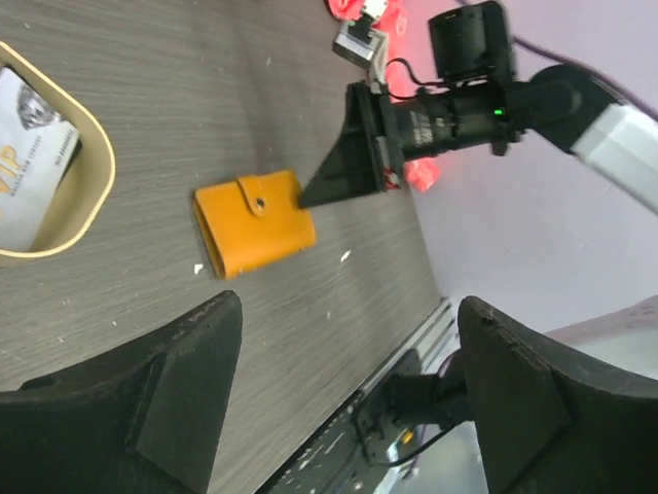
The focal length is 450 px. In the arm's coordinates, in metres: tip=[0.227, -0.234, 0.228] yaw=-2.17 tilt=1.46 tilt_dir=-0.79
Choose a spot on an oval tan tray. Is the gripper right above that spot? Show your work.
Oval tan tray: at (87, 182)
Going straight down, the gripper lands at: (31, 372)
Offset right in the picture ≈ -0.016 m (measured in the arm's xy plane; from this camera angle, the point appears right of the landing spot)
Offset up in the picture ≈ 0.107 m
Picture right, in the arm's axes = (cos(yaw), sin(yaw)) = (cos(-2.17), sin(-2.17)) = (-0.564, -0.826)
Picture up, in the arm's axes = (-sin(yaw), cos(yaw)) = (0.826, -0.564)
Move = offset right × picture right + offset up × picture up = -0.016 × (-0.564, -0.826) + 0.107 × (0.826, -0.564) = (0.097, -0.047) m
New position = tip + move = (0.227, -0.234) + (0.097, -0.047) = (0.324, -0.281) m
Distance to move = √(0.097² + (-0.047)²) = 0.108 m
Lined up (within 0.02 m)? 0.108 ≥ 0.02, so no
